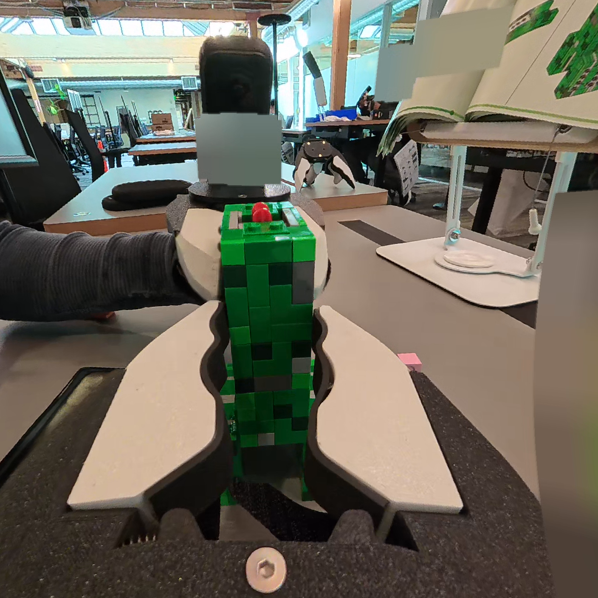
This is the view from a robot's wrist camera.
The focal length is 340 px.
Estimate the distance that separates pixel (399,315) and pixel (133,412). Report lengths in centimetres.
About 33.1 cm
What's the camera depth reading for pixel (133,412) in centimetres?
About 7.4 cm
closer to camera: pixel (320,214) or pixel (117,251)?
Pixel (320,214)
how far pixel (316,125) from pixel (169,195)
Report lengths in centimetres.
About 334.0 cm
Pick the nearer of pixel (399,315) and pixel (27,452).
Pixel (27,452)
is pixel (316,125) behind pixel (169,195) depth-wise
Yes
